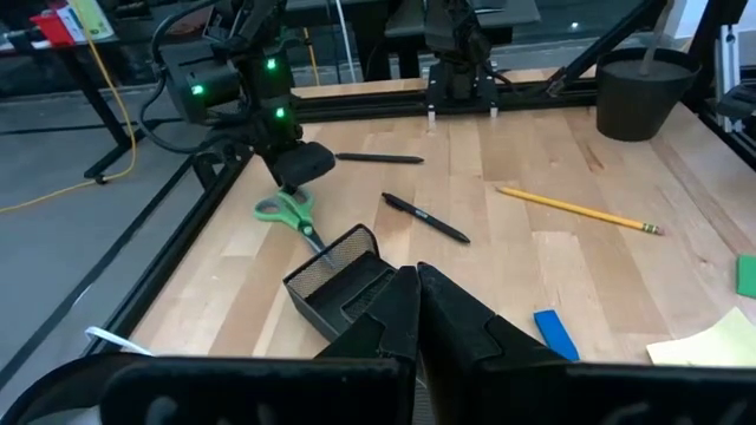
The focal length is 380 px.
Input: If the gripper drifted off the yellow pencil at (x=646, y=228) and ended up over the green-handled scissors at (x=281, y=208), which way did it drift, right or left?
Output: left
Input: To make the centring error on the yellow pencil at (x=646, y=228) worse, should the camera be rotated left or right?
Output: left
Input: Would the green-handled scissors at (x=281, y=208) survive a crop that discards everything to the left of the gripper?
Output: no
